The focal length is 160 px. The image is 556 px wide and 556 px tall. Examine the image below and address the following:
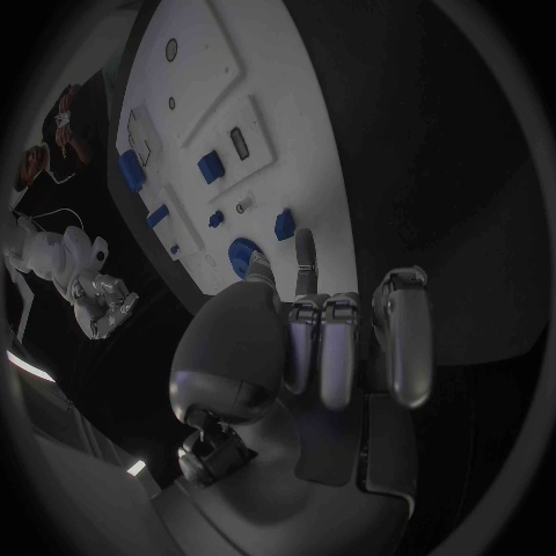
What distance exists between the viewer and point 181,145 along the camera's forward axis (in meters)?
0.14

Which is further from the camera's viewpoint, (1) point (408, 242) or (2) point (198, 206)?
(2) point (198, 206)

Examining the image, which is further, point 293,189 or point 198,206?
point 198,206

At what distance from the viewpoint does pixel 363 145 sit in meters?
0.09

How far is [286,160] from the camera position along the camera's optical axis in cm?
12.3

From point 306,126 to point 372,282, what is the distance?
14.9 centimetres

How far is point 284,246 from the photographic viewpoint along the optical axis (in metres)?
0.18

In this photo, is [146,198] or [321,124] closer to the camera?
[321,124]

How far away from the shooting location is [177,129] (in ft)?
0.41

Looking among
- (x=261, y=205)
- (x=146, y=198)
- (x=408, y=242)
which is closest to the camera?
(x=408, y=242)

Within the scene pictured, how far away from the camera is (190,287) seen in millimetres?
428

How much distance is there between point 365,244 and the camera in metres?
0.14

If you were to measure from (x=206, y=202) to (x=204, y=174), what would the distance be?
52mm

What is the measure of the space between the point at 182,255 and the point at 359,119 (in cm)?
33.8

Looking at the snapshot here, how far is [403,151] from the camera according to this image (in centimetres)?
8.1

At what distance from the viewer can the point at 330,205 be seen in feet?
0.43

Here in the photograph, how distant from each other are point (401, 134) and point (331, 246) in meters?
0.11

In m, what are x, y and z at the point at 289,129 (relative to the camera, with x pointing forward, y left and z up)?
(0.105, -0.007, 0.098)

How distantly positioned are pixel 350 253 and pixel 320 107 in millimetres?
113

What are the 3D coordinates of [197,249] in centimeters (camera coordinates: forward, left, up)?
(24.8, 14.6, 4.1)

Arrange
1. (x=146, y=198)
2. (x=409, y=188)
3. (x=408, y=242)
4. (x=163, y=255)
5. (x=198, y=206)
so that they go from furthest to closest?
(x=163, y=255) > (x=146, y=198) > (x=198, y=206) > (x=408, y=242) > (x=409, y=188)

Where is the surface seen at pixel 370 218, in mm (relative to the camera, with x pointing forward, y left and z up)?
(127, -83, 45)

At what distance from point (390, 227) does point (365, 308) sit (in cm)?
10.3
